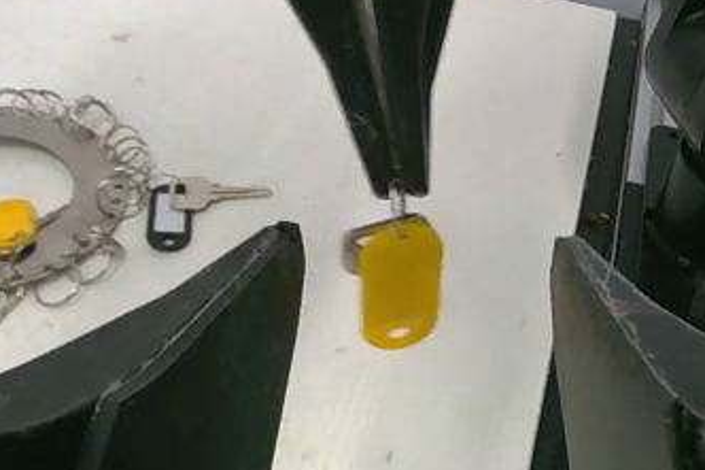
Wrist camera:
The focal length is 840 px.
Question: After rotating the image 180 degrees, is the yellow-tagged key at pixel (404,252) on the left or right of the yellow key at pixel (9,220)?
Answer: Left.

Question: Drawing a vertical divider line midway between the yellow-tagged key at pixel (404,252) and the yellow key at pixel (9,220), which side of it is the yellow key at pixel (9,220) on, right or left?
Answer: Left.

